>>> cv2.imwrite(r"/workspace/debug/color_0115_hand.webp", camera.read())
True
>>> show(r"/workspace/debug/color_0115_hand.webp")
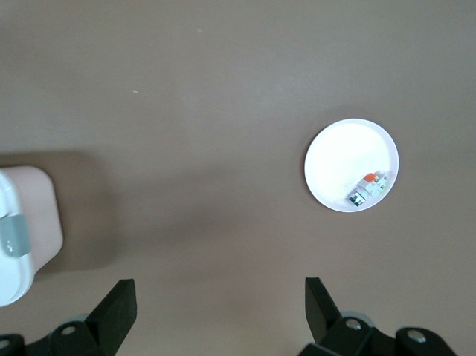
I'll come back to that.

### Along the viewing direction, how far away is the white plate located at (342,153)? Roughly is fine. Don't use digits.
Fifty-seven centimetres.

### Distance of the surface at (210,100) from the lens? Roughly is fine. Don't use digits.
Fifty-five centimetres.

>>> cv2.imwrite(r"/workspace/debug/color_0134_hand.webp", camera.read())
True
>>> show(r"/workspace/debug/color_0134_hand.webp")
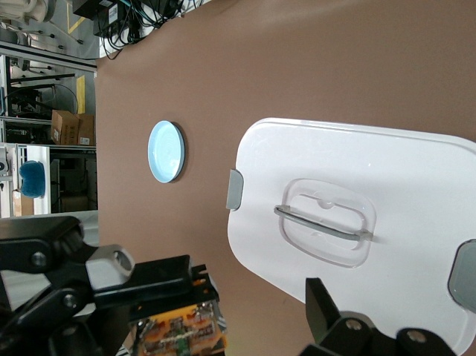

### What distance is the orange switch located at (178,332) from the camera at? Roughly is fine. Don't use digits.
Twelve centimetres.

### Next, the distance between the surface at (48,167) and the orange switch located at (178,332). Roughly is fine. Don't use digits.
Two hundred thirty-one centimetres.

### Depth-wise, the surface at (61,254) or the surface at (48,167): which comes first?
The surface at (61,254).

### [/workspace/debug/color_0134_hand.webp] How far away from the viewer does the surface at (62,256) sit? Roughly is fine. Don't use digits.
Eleven centimetres.

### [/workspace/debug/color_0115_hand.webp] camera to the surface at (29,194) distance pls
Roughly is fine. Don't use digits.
Forty-nine centimetres.

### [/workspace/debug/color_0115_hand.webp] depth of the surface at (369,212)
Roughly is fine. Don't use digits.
Fifty-nine centimetres.

